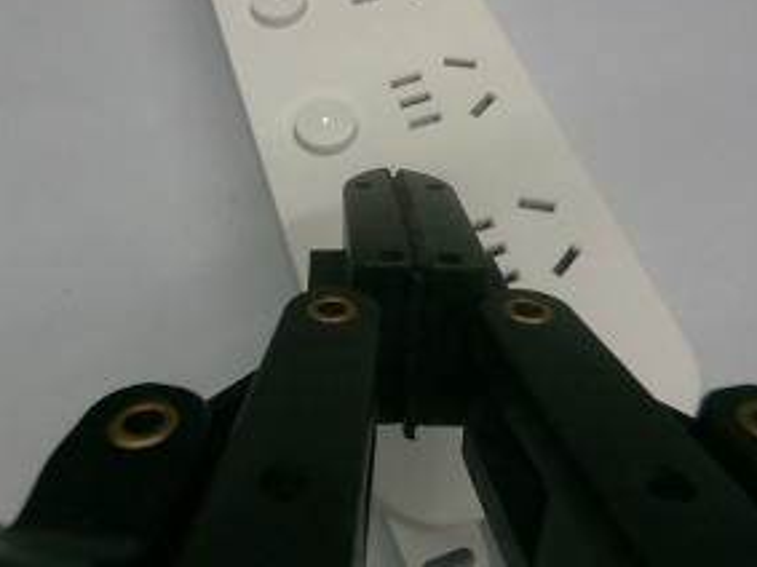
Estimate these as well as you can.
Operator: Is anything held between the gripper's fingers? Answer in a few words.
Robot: No, the fingers look closed and empty
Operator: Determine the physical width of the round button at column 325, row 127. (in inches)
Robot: 0.5
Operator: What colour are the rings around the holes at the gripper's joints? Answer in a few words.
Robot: Brass or gold
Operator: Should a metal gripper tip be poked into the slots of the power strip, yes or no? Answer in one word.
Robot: No
